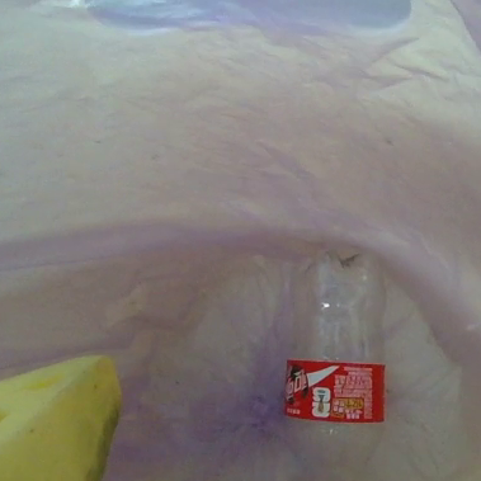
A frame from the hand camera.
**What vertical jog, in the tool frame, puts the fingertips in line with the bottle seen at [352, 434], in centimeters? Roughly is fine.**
down 17 centimeters

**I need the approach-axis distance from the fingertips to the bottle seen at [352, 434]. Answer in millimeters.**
118 millimeters

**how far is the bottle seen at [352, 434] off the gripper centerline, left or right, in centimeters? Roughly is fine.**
right 2 centimeters

